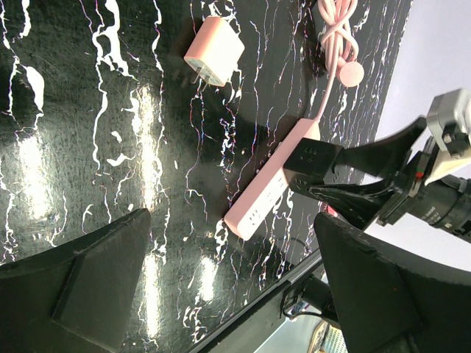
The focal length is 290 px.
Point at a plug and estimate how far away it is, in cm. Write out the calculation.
Location: (213, 52)
Opposite edges: (201, 77), (231, 25)
Size in pixels = sqrt((231 - 201)**2 + (77 - 25)**2) = 60 px
Actual size ~ 5.1 cm
Depth = focal length * actual size / size in pixels = 290 * 5.1 / 60 = 24.6 cm
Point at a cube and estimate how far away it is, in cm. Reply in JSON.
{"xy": [315, 157], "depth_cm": 37.1}
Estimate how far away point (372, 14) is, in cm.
51.3
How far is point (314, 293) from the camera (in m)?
0.676
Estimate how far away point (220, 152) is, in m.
0.331
